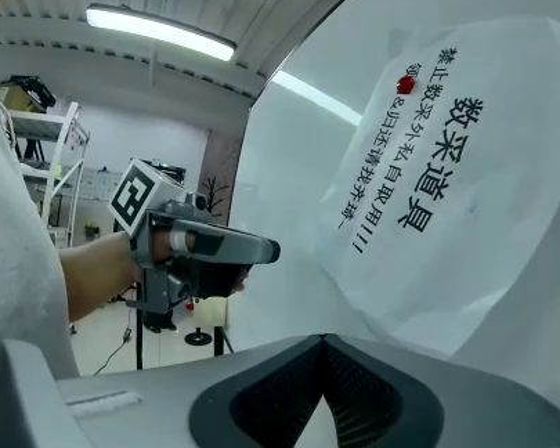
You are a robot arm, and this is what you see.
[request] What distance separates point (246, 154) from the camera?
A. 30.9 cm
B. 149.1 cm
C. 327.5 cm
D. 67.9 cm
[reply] D
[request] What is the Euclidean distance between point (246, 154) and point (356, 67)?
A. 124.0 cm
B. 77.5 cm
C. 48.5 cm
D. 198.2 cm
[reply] C
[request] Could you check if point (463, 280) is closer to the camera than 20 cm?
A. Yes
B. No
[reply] A
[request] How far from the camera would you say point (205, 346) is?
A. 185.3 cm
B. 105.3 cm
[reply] A
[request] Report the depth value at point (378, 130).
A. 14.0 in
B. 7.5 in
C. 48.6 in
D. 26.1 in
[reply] B
